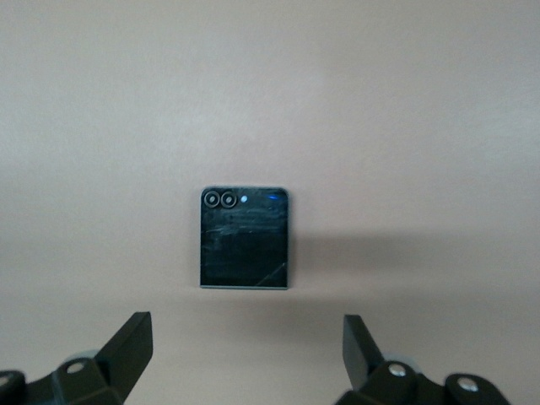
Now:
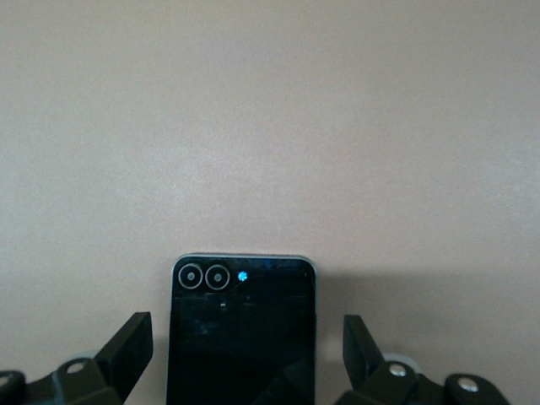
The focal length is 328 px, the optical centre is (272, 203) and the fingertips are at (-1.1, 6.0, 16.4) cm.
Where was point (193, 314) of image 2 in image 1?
[214, 226]
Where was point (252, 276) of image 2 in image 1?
[250, 199]
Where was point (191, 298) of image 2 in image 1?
[213, 212]
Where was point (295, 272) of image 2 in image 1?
[276, 196]
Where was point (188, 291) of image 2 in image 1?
[211, 208]
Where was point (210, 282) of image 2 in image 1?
[224, 202]
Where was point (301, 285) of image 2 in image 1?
[280, 206]
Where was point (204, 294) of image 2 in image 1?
[221, 210]
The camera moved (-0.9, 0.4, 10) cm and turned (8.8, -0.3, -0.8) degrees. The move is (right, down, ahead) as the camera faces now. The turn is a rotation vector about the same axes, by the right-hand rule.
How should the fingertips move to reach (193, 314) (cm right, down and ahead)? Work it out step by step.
Match in image 1: (214, 226)
Lens distortion: small
With the camera's turn undone = (214, 226) rotated by (-8.8, 0.3, 0.8) degrees = (214, 277)
Shift in y = 277 − 314 = -37 px
Pixels from centre = 277 − 203 = 74 px
Depth = (focal length × move down − pixels from centre × move ahead) ÷ shift = (328 × 0.4 − 74 × 10) ÷ (-37) = (131.2 − 740) ÷ (-37) = -608.8 ÷ (-37) = 16.5 cm
Right of the camera = (x − centre x) × depth ÷ focal length = (193 − 272) × 16.5 ÷ 328 = -4.0 cm
Down from the camera = (y − centre y) × depth ÷ focal length = (314 − 203) × 16.5 ÷ 328 = 5.6 cm
From the fingertips = (right, down, depth) − fingertips = (-4.0, 5.6, 16.5) − (-1.1, 6.0, 16.4) = (-2.9, -0.4, 0.1) cm
Would the fingertips close on that exact spot? maybe
